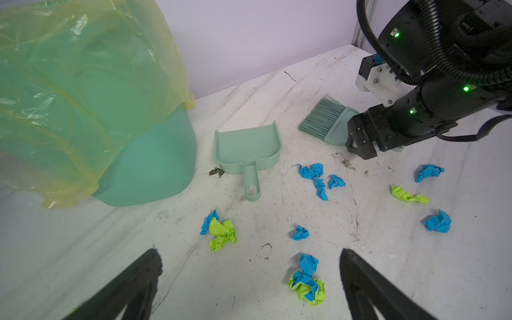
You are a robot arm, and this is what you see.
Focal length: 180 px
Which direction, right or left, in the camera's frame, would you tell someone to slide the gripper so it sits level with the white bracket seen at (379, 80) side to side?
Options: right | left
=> right
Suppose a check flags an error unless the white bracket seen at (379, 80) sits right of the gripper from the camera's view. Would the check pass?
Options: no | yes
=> yes
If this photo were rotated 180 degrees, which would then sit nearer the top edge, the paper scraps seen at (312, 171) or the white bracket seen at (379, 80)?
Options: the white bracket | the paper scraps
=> the paper scraps
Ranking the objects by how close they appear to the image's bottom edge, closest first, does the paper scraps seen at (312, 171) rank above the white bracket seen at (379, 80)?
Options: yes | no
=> yes
